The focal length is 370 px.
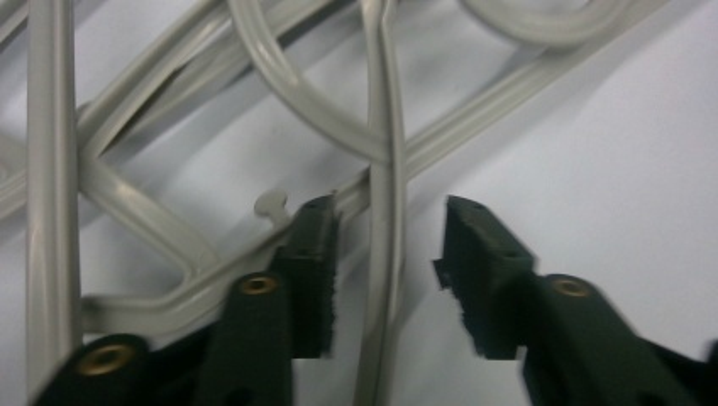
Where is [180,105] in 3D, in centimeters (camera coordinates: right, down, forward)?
(-6.9, -3.8, 14.2)

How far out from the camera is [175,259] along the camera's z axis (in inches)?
3.90

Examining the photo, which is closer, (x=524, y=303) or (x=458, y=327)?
(x=524, y=303)

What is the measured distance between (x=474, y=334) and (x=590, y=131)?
10.3cm

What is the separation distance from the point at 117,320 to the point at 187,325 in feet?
0.054

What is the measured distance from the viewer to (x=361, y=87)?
0.479ft

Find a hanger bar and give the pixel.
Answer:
(385, 210)

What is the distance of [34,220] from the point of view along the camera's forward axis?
85 millimetres

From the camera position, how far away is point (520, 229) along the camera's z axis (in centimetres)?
12.8

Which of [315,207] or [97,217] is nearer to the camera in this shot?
[315,207]

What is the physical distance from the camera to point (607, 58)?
15.1cm

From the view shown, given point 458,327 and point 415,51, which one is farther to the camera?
point 415,51

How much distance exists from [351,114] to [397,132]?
1.48 inches

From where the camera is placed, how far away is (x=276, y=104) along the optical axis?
143 mm

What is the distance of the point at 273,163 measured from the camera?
135 mm

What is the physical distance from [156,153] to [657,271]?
182 mm

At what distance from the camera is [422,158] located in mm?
134

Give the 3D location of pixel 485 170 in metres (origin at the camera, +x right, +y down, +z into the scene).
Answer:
(0.046, -0.012, 0.135)
